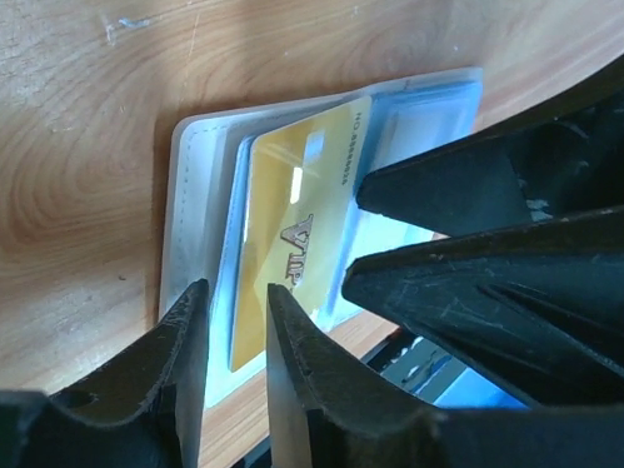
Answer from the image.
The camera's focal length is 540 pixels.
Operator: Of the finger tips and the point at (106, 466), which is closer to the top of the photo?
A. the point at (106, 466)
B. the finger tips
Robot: B
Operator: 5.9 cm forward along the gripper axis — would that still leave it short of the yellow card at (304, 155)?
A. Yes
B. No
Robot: B
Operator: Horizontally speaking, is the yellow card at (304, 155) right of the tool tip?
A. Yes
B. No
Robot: A
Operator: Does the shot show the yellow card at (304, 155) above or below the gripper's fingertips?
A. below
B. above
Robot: B
